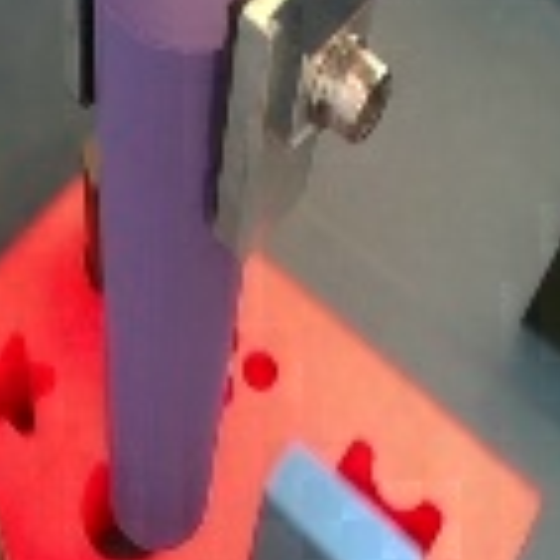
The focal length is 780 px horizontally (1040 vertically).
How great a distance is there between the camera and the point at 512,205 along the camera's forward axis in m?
0.477

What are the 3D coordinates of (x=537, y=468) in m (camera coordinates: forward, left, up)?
(0.398, -0.120, -0.068)

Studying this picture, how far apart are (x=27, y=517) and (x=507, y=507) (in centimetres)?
19.0

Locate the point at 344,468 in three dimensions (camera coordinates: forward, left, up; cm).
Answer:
(34.1, -2.6, -6.0)

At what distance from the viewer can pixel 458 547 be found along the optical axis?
0.317 m

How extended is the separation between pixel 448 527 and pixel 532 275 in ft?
0.557

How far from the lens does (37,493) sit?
29.8 cm

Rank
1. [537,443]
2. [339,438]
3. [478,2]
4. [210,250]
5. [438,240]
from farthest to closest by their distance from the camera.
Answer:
[478,2] → [438,240] → [537,443] → [339,438] → [210,250]

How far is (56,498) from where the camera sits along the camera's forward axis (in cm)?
29.8

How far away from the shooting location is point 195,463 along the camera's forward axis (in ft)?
0.664

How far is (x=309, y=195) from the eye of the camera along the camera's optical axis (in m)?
0.460

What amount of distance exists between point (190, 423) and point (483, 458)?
0.183m

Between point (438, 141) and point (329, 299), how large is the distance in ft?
0.391

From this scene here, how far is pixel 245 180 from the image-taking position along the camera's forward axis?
0.124m

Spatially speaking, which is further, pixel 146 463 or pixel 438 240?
pixel 438 240

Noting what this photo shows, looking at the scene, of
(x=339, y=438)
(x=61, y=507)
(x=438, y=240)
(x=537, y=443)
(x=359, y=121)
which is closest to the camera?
(x=359, y=121)

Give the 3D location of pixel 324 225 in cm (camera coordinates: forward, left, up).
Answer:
(45.1, -2.4, 2.3)

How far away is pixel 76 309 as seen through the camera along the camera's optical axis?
1.118 feet

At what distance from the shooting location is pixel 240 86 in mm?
114

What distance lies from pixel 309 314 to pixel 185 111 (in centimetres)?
23.7

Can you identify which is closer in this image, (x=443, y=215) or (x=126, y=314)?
(x=126, y=314)

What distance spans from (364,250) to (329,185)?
0.126 feet
